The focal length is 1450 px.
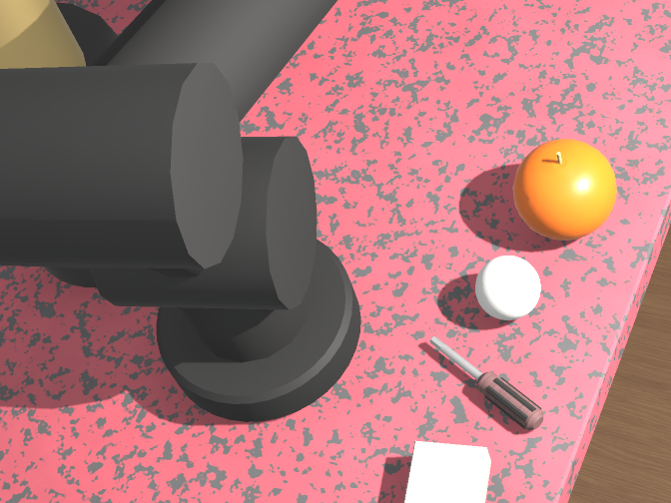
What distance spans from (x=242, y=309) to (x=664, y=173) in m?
0.316

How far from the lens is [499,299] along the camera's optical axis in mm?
941

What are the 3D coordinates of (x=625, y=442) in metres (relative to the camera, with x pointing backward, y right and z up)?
(-1.854, 0.368, -0.243)

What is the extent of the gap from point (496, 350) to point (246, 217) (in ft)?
0.730

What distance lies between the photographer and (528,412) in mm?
915

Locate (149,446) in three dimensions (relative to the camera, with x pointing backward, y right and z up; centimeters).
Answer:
(-98.1, -12.6, -13.2)

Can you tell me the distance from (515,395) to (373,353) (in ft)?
0.354

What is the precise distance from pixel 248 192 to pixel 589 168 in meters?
0.248

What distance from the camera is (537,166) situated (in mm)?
958

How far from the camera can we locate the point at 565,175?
948 mm

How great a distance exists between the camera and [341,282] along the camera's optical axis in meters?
0.975

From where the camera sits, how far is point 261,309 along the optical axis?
915 millimetres

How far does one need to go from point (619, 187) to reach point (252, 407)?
0.296m

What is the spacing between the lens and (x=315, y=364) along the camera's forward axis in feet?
3.103

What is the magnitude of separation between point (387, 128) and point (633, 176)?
0.186m

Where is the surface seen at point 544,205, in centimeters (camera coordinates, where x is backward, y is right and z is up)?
(-95.2, 13.7, 3.0)

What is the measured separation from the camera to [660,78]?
1.050 m

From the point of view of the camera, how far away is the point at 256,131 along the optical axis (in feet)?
3.635
